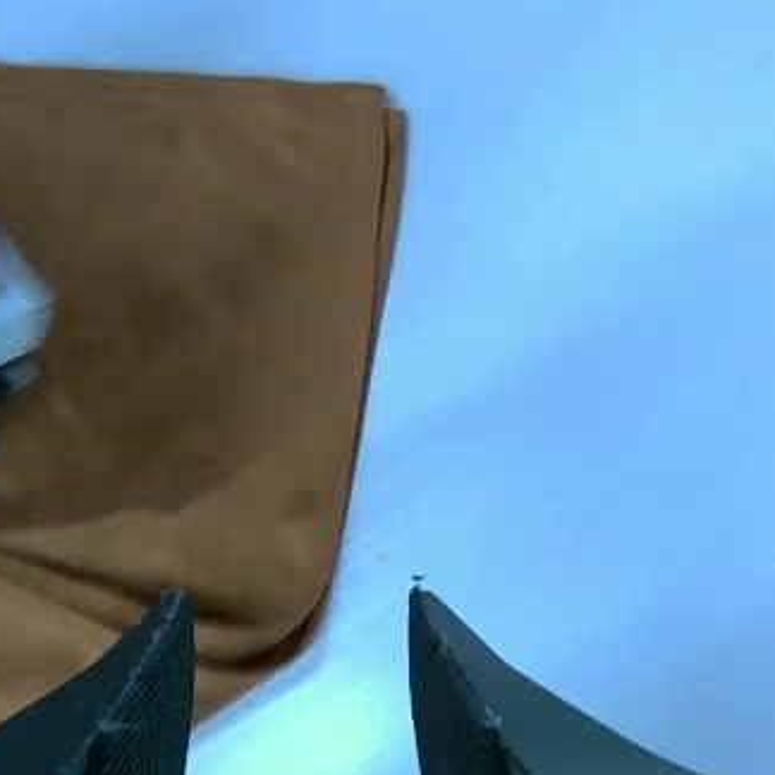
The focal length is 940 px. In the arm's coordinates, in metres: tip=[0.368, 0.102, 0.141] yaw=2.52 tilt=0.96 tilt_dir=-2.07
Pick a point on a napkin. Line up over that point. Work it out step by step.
Napkin: pixel (194, 326)
Spot straight below the gripper: (373, 597)
Offset right in the image ≈ -0.055 m
Offset up in the image ≈ 0.084 m
Image right, in the arm's axes = (cos(yaw), sin(yaw)) = (cos(2.52), sin(2.52)) = (-0.813, 0.582)
Image up, in the arm's axes = (-sin(yaw), cos(yaw)) = (-0.582, -0.813)
Move = offset right × image right + offset up × image up = -0.055 × (-0.813, 0.582) + 0.084 × (-0.582, -0.813) = (-0.004, -0.100) m
Target = tip + move = (0.368, 0.102) + (-0.004, -0.100) = (0.364, 0.002) m
Distance to move = √((-0.004)² + (-0.100)²) = 0.100 m
Already lined up (within 0.02 m)? 0.100 ≥ 0.02, so no
